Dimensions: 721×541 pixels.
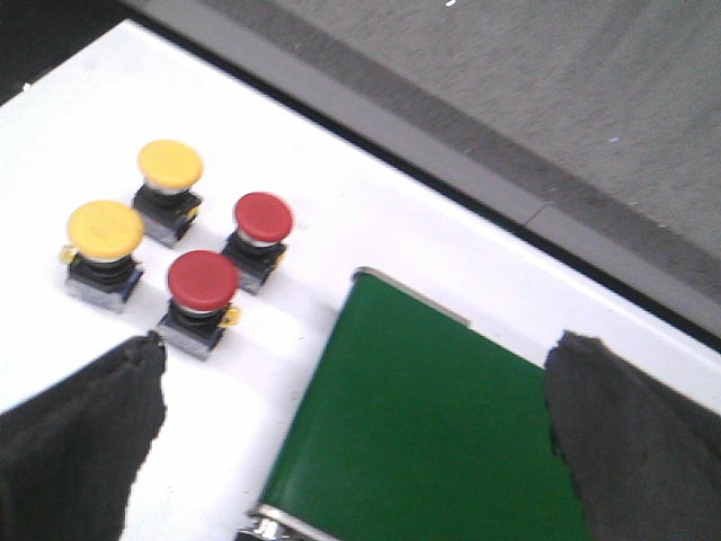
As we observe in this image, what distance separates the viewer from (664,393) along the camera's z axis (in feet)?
0.253

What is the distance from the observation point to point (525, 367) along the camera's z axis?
36.1 centimetres

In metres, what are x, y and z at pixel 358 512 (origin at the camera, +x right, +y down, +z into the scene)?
(-0.001, 0.131, 0.274)

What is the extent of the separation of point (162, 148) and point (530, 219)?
1.092ft

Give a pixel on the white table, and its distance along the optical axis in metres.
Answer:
(339, 225), 0.455 metres

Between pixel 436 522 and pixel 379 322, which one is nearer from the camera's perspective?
pixel 436 522

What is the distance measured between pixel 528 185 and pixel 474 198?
0.057 meters

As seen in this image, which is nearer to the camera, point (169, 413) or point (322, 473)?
point (322, 473)

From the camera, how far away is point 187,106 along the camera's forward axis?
0.470 metres

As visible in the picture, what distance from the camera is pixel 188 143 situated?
448mm

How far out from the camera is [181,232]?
0.383 m

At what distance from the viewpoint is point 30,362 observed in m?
0.317

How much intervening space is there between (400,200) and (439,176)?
1.96 inches

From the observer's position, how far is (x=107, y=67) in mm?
461

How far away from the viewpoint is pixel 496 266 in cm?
49.7

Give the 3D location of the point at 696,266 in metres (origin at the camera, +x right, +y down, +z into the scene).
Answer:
(0.289, 0.018, 0.480)

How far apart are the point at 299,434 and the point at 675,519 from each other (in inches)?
9.19

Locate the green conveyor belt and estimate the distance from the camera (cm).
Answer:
[428,428], 31.4 cm
